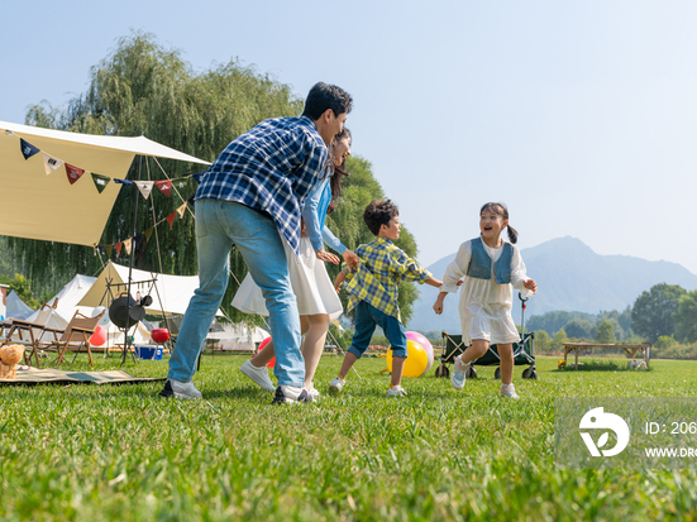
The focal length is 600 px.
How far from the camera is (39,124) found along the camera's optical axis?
50.8 ft

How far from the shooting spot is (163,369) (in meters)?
8.11

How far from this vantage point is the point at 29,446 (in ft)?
6.19

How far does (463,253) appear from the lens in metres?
5.01

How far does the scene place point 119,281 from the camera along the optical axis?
52.7 feet

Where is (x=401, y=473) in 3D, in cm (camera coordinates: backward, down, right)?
(-159, 56, 14)

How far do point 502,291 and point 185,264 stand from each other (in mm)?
12679

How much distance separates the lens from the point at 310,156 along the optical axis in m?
3.55

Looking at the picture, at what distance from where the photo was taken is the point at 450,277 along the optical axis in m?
5.07

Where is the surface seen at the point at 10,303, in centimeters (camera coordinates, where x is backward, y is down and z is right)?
(-3160, 224, -1764)

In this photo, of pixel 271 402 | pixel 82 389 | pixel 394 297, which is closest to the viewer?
pixel 271 402

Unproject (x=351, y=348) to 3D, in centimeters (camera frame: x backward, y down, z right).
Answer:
(-499, 72, 2)

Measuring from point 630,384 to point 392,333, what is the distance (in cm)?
355

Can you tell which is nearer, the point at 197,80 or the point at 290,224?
the point at 290,224

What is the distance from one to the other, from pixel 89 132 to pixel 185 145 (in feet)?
7.66

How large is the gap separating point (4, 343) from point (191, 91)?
9.46 meters

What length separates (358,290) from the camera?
5.02 meters

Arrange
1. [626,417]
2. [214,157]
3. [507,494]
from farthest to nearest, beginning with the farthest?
[214,157]
[626,417]
[507,494]

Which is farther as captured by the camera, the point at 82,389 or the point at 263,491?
the point at 82,389

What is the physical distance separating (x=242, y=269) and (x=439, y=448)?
14451 mm

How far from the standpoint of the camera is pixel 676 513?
3.99ft

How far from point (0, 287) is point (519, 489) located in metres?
41.9

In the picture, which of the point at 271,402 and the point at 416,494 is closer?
the point at 416,494
